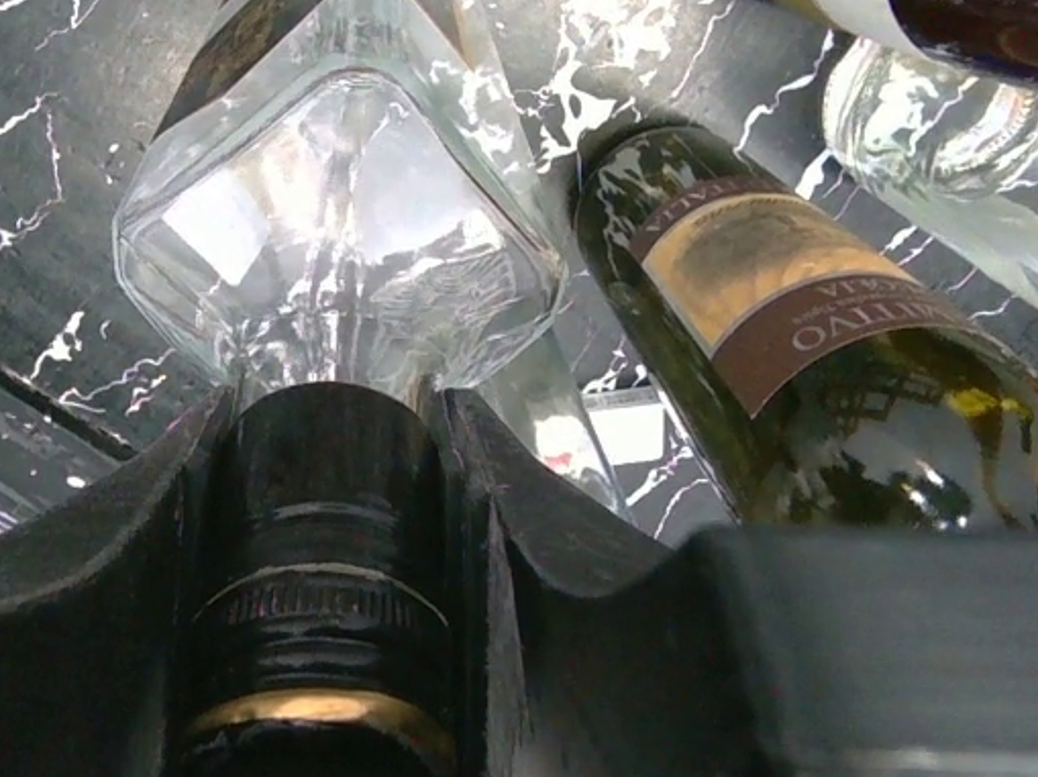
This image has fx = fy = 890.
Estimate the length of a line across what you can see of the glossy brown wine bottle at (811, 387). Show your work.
Real size: about 7.0 cm
Opposite edges: (730, 499), (898, 268)
Size in pixels = sqrt((898 - 730)^2 + (499 - 268)^2) = 286 px
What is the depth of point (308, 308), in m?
0.134
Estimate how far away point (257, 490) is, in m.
0.108
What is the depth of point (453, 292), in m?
0.141
